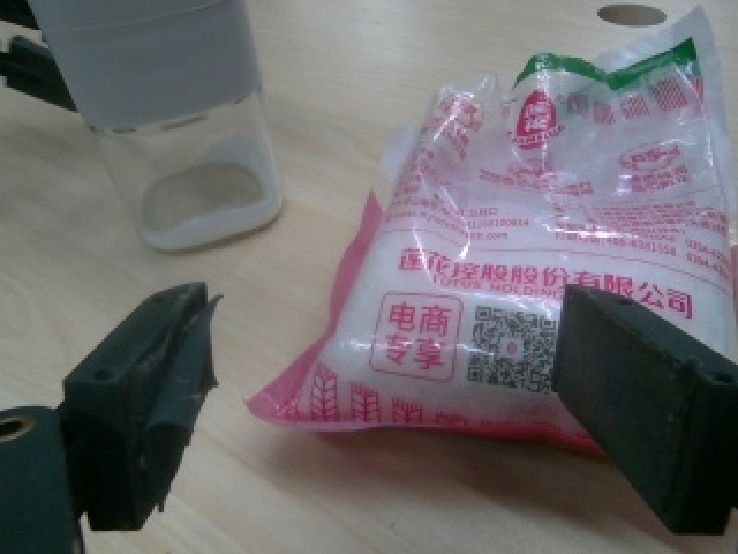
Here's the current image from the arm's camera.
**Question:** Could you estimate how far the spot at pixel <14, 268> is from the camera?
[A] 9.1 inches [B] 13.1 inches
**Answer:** A

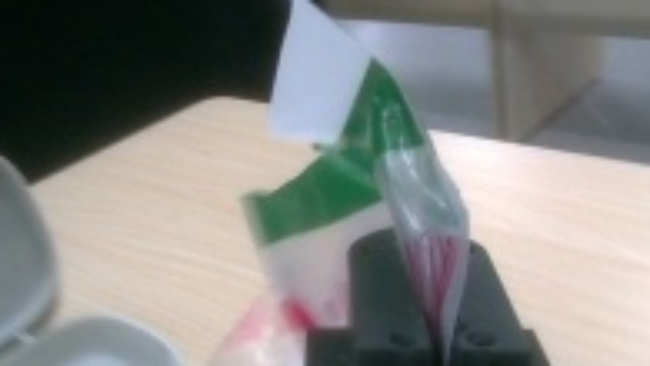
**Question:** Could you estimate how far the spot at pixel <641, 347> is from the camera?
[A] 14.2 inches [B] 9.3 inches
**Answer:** A

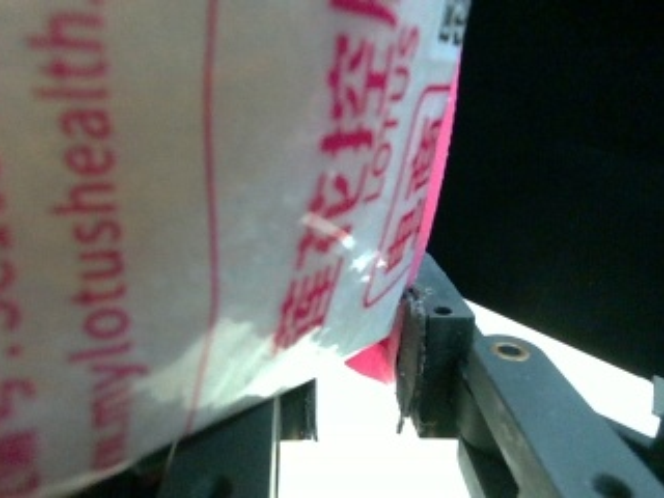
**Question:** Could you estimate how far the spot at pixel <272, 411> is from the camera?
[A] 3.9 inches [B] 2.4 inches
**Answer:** B

